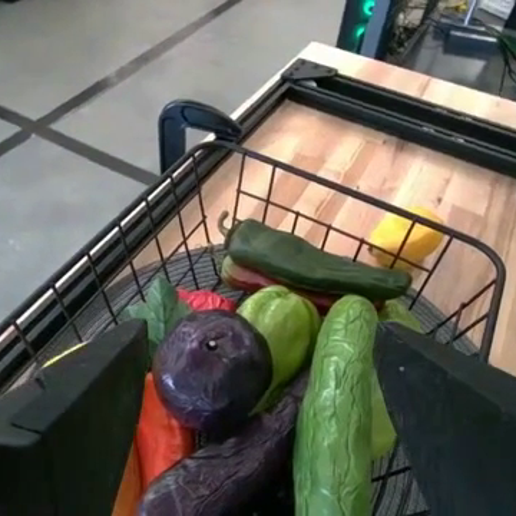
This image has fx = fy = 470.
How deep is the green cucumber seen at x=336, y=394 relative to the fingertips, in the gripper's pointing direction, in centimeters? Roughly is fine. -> roughly 10 centimeters
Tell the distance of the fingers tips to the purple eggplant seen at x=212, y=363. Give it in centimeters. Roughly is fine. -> roughly 14 centimeters
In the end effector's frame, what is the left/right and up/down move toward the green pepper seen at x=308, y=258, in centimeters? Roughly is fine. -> right 4 centimeters; down 5 centimeters
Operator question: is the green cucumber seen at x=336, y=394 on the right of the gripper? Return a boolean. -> true
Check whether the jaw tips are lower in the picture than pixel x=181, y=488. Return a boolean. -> false
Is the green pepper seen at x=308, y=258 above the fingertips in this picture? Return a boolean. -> true
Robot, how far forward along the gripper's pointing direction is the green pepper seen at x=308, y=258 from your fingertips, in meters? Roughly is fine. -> roughly 0.21 meters
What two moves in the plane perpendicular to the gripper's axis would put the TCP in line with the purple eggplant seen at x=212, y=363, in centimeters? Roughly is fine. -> left 2 centimeters; down 8 centimeters
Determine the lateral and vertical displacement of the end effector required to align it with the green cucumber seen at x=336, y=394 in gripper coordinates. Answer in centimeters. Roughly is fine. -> right 4 centimeters; down 9 centimeters
